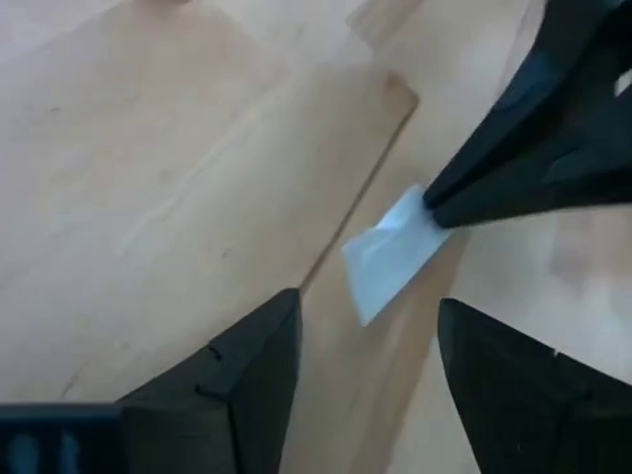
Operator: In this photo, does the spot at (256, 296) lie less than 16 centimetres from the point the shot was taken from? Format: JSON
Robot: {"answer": true}
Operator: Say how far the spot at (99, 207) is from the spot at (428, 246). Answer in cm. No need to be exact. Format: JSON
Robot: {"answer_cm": 10}
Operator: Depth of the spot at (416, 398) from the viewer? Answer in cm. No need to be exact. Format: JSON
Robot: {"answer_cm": 12}
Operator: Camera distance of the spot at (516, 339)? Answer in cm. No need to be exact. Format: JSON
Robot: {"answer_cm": 8}
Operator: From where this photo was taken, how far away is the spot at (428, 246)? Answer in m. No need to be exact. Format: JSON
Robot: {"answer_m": 0.14}
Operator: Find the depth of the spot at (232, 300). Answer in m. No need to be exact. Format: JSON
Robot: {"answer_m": 0.10}
